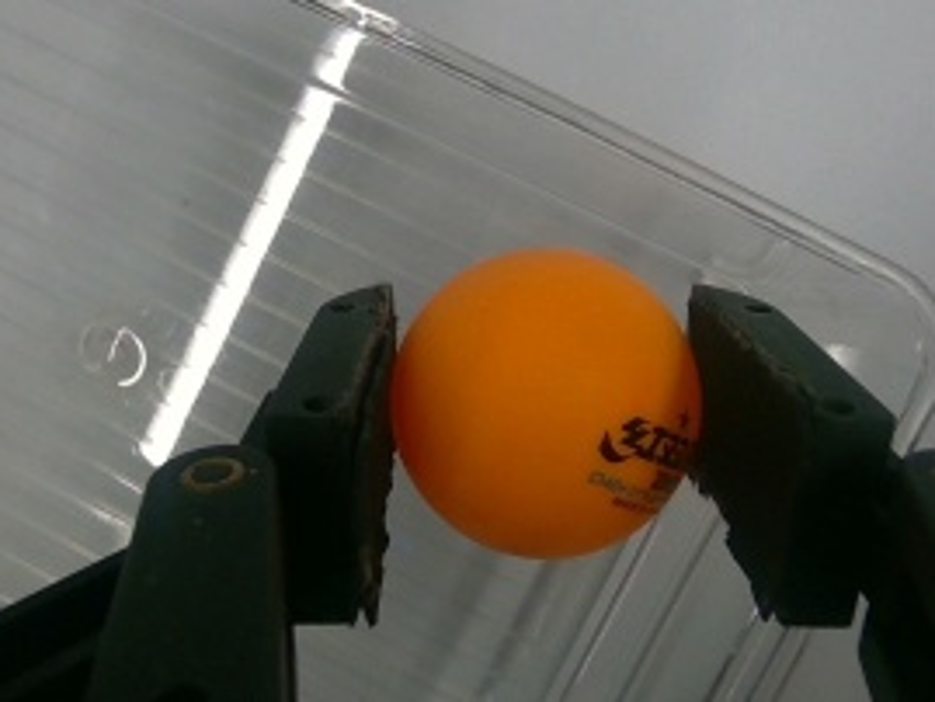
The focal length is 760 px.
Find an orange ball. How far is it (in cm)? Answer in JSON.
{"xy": [543, 401], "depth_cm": 7.8}
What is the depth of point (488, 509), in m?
0.08
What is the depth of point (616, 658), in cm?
17.2
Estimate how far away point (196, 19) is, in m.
0.17
